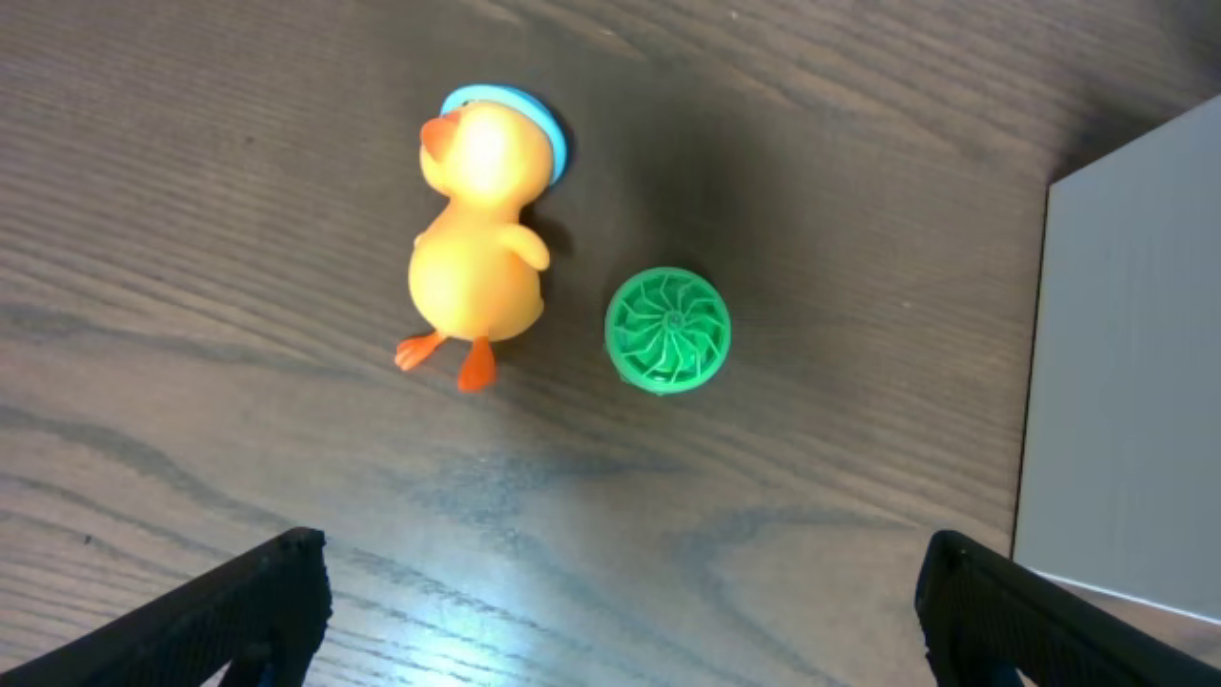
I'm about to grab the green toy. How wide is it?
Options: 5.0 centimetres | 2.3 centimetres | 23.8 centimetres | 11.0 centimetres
5.0 centimetres

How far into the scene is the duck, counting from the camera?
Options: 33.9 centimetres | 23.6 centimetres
23.6 centimetres

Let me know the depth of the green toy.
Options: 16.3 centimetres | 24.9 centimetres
24.9 centimetres

